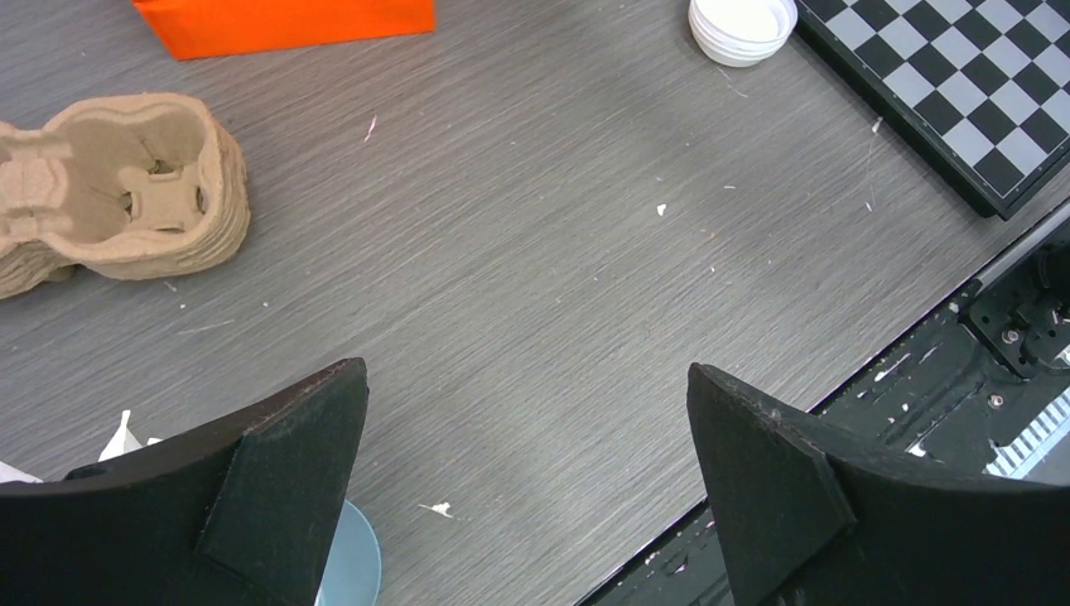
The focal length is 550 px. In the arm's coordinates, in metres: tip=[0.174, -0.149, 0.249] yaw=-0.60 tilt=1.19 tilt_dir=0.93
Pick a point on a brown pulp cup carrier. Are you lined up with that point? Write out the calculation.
Brown pulp cup carrier: at (124, 202)
Going straight down, the gripper lands at: (493, 439)
Error right in the image: about -0.247 m
Error up in the image: about 0.145 m
Image right, in the arm's axes = (cos(yaw), sin(yaw)) = (cos(-0.60), sin(-0.60)) = (0.825, -0.565)
Image up, in the arm's axes = (-sin(yaw), cos(yaw)) = (0.565, 0.825)
Move = error right * image right + error up * image up = -0.247 * (0.825, -0.565) + 0.145 * (0.565, 0.825) = (-0.122, 0.259) m
Goal = tip + move = (0.174, -0.149) + (-0.122, 0.259) = (0.052, 0.110) m
Distance to move = sqrt((-0.122)^2 + 0.259^2) = 0.286 m
Lined up (within 0.02 m)? 0.286 >= 0.02, so no
